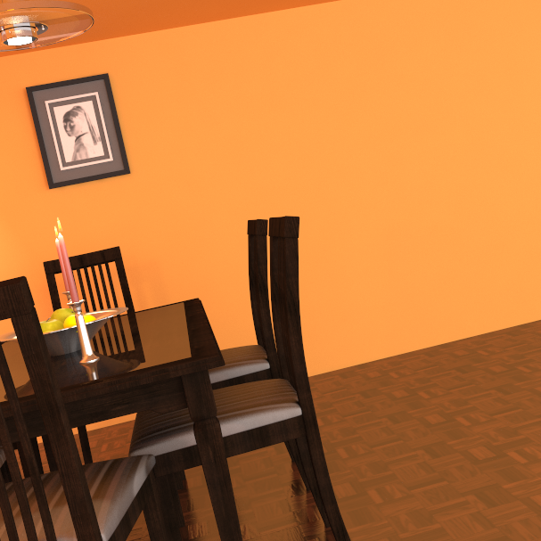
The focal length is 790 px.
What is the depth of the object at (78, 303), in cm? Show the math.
Edge pixels: (59, 219), (90, 368)
Physical span ~ 33.3 cm
Span in the image = sqrt((90 - 59)**2 + (368 - 219)**2) = 152 px
Distance = focal length * physical span / span in the image = 790 * 33.3 / 152 = 173.1 cm
